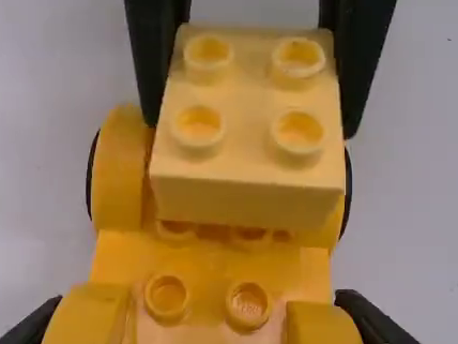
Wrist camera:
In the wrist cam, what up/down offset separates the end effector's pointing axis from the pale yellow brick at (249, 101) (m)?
Up by 0.049 m
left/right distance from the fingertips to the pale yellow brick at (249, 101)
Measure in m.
Right by 0.009 m
